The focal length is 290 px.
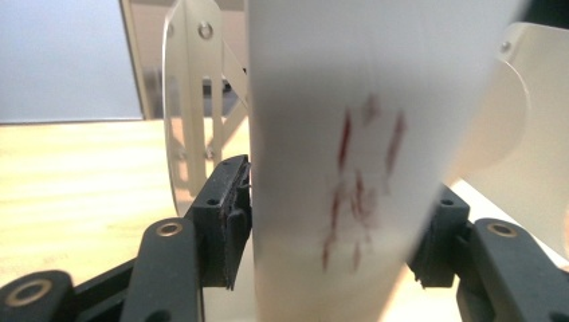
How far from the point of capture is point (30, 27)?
1103mm

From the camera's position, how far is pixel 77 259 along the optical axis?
0.209 metres

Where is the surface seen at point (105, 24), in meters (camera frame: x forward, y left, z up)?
(1.176, 0.726, 0.555)

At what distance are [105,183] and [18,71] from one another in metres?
1.325

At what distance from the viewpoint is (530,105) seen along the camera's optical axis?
10.40 inches

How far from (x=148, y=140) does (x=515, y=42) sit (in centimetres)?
39.3

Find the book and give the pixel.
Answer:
(349, 167)

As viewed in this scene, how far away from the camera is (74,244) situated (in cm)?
21.9

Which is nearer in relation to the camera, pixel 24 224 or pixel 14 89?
pixel 24 224

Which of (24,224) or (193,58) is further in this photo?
(24,224)

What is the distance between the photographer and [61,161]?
0.296 meters

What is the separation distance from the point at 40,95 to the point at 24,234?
136.2 cm

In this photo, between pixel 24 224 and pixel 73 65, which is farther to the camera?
pixel 73 65

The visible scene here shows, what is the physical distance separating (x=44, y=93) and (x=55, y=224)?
135.3 centimetres

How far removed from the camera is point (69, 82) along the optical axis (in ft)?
4.078

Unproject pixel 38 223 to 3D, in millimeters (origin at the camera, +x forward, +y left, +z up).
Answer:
(231, 196, -51)

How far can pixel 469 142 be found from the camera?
0.224 meters

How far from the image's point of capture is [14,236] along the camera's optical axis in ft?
0.718
